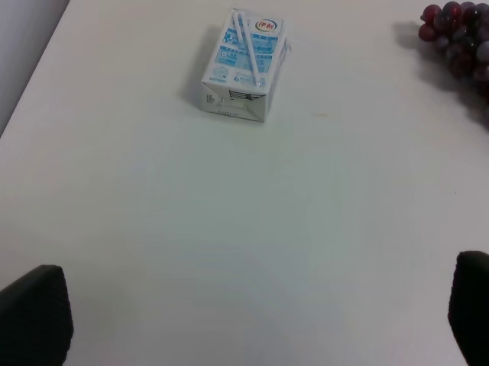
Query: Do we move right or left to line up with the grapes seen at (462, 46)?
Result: right
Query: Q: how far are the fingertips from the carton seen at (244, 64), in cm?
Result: ~34.4 cm
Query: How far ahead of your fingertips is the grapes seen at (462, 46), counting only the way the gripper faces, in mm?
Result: ~365 mm
